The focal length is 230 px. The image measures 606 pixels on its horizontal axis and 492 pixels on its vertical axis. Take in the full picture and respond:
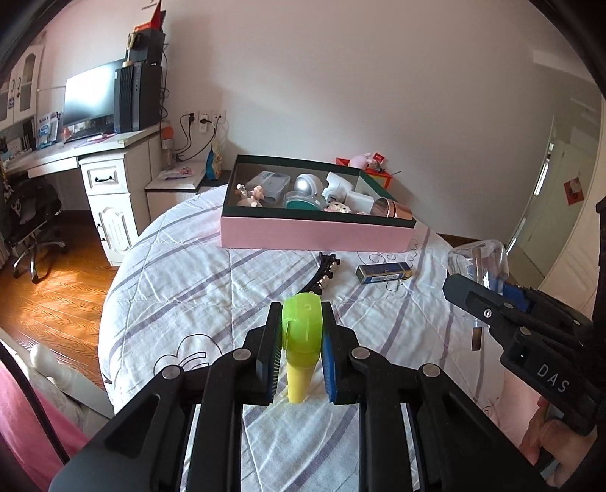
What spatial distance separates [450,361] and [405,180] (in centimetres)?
169.4

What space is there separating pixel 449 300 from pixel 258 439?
160 millimetres

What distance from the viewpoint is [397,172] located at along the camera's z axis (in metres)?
1.55

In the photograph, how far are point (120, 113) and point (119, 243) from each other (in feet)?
2.28

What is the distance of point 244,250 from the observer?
0.29 meters

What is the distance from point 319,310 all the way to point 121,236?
4.250 feet

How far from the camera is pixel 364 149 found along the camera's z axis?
1436mm

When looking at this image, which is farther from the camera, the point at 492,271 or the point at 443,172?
the point at 443,172

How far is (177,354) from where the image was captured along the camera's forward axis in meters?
0.16

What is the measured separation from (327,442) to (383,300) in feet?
0.58

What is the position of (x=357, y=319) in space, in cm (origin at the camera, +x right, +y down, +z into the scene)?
(6.2, 7.4, 23.1)

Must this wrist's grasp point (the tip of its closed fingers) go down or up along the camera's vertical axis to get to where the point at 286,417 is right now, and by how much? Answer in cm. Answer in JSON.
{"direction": "down", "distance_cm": 8.9}

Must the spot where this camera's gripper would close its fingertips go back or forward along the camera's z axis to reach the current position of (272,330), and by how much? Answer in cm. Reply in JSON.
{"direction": "back", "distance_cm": 3.9}

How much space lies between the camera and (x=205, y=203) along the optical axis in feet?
1.22

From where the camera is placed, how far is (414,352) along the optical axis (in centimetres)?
20.2

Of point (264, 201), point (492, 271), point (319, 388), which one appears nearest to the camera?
point (492, 271)

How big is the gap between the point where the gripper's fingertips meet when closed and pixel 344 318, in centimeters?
11.7

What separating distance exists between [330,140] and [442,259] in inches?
49.31

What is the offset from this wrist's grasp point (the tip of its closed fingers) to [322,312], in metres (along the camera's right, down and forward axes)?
(0.012, -0.006, -0.026)

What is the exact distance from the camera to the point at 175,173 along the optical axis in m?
1.10

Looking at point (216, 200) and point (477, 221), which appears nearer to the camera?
point (216, 200)

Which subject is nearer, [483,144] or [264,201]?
[264,201]

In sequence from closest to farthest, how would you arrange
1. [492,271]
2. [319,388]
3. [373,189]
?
[492,271]
[319,388]
[373,189]

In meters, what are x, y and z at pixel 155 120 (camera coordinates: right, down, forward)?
(-0.815, -0.737, 1.000)

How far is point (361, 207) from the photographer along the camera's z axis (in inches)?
15.75

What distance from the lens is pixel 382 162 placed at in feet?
4.88

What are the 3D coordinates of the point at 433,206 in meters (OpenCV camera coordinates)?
(1.185, -0.380, 1.779)
